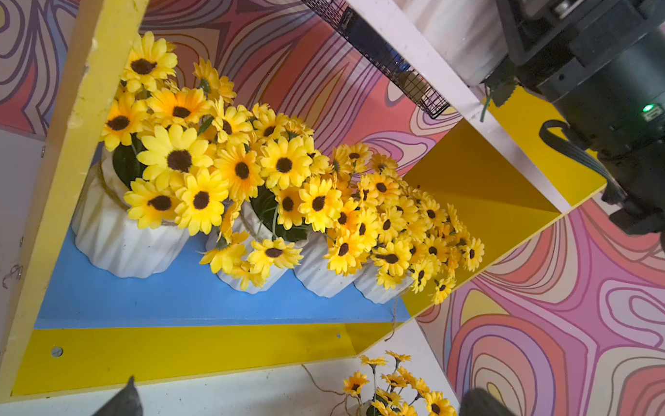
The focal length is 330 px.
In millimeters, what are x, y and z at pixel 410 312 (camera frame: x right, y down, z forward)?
(126, 163, 548)

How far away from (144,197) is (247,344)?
1.081 feet

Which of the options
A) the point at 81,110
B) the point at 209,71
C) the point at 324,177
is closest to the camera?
the point at 81,110

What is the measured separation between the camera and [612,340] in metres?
0.675

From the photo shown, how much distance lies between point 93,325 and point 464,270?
1.533 feet

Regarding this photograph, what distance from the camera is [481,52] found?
22.1cm

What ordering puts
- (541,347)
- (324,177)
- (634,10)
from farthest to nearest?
(541,347) > (324,177) > (634,10)

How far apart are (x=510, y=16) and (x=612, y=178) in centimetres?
13.2

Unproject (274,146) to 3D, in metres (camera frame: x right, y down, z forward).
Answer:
(-0.044, -0.042, 0.239)

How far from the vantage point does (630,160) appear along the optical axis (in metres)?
0.221

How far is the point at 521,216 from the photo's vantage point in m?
0.473

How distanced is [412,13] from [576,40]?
0.275 feet

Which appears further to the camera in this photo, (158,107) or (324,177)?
(324,177)

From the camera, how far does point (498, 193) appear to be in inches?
19.58

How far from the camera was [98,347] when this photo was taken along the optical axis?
32.2 centimetres

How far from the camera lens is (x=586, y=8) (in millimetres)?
173

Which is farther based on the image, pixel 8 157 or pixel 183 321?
pixel 8 157

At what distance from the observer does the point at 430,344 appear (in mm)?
896

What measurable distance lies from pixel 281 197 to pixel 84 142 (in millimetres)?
145

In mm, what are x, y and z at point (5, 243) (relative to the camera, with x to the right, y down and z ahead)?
(-373, 37, 330)

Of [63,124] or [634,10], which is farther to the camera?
[634,10]

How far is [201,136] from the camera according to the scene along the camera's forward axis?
0.207 m

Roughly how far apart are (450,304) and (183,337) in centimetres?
70.5
